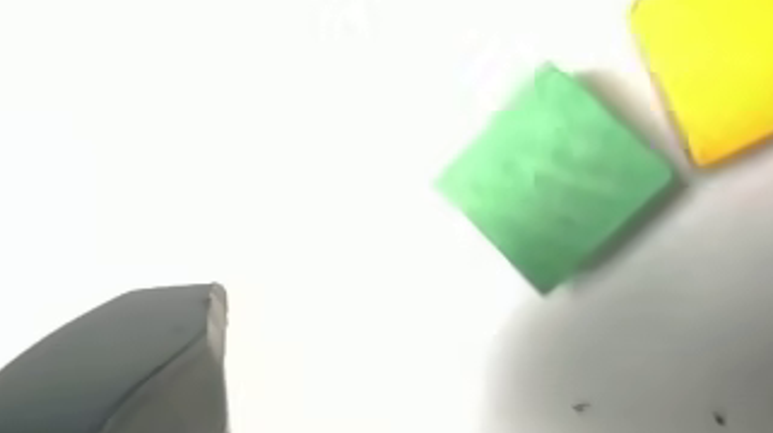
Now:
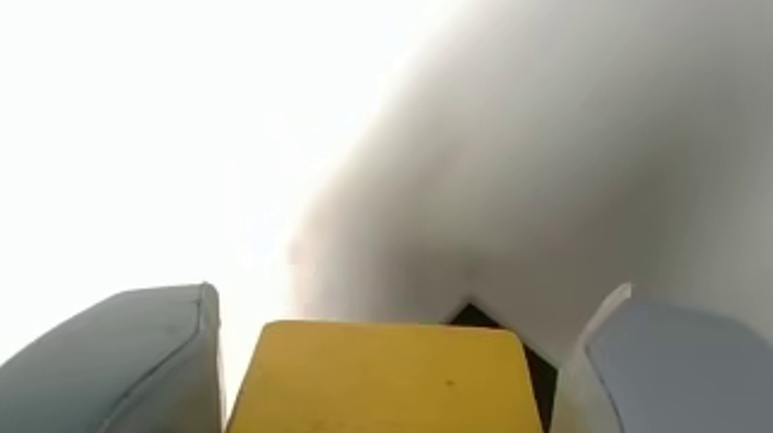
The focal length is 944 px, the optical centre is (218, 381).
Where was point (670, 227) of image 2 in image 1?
out of view
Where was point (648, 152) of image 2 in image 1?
out of view
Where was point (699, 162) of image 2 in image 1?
out of view
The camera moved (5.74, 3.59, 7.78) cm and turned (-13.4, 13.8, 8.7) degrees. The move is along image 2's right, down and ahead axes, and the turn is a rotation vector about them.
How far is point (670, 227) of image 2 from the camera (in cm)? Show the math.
Match in image 1: out of view, so can't triangulate
Depth ~ 21.0 cm
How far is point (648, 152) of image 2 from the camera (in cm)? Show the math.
Match in image 1: out of view, so can't triangulate
Depth ~ 20.4 cm
